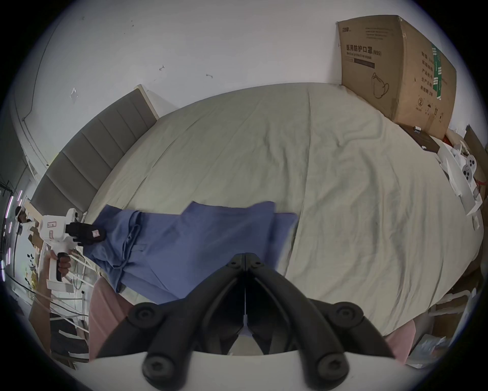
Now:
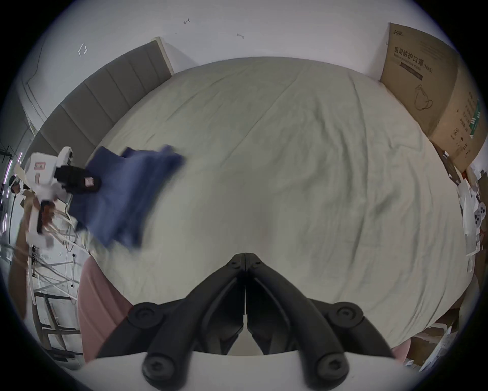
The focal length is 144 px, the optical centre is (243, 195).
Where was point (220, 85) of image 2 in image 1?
[194, 129]
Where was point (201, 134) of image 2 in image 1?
[179, 174]
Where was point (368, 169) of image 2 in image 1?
[308, 173]
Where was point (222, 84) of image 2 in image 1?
[195, 127]
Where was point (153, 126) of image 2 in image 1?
[144, 171]
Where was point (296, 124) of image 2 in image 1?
[246, 153]
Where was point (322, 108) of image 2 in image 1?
[272, 131]
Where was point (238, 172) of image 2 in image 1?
[202, 198]
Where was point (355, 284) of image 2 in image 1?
[299, 270]
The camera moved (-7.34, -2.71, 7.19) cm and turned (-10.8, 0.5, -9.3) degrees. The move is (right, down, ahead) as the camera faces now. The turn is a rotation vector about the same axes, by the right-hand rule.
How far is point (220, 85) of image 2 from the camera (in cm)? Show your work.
Match in image 1: (194, 129)
Lens distortion: too large to triangulate
Estimated depth ~ 38.7 cm
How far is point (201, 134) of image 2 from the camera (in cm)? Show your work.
Match in image 1: (179, 174)
Lens distortion: too large to triangulate
Estimated depth ~ 26.4 cm
